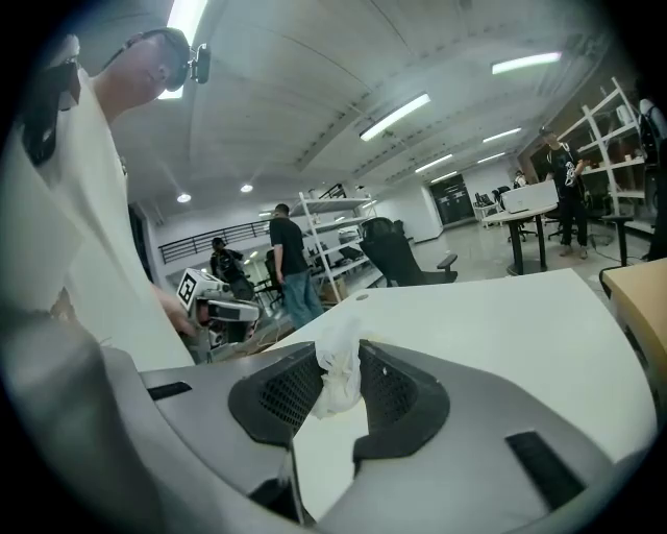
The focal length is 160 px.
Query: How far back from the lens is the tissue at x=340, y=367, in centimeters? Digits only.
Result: 8.7
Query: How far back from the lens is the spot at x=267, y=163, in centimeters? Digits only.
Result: 239.6
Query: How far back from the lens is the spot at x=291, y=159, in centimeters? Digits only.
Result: 255.2
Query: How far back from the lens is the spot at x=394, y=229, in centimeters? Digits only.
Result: 100.8
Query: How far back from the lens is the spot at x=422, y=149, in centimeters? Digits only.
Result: 344.1
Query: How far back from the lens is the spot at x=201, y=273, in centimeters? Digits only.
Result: 27.9
